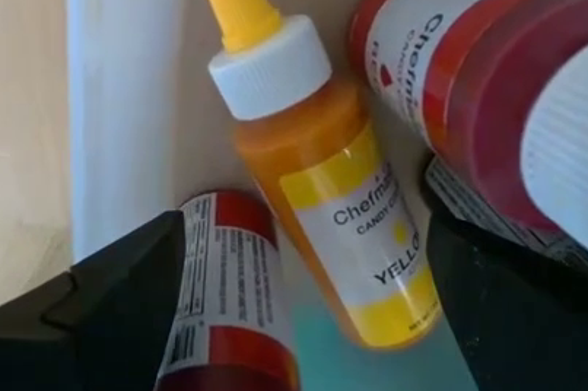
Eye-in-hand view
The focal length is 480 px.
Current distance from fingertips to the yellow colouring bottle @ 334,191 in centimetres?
1.2 cm.
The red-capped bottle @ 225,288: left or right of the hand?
Left.
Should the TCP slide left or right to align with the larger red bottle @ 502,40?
Right.
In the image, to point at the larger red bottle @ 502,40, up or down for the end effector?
Up.
